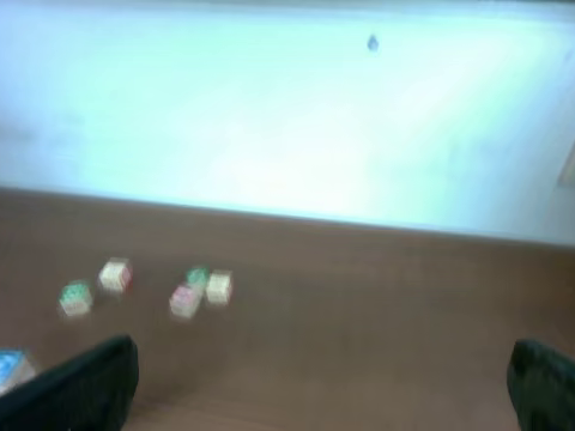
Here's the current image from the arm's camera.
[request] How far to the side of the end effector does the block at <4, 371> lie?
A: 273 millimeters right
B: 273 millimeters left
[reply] B
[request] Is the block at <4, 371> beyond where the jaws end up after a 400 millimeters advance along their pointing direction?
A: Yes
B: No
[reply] B
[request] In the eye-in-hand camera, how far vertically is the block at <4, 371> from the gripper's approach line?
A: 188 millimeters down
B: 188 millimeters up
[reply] A
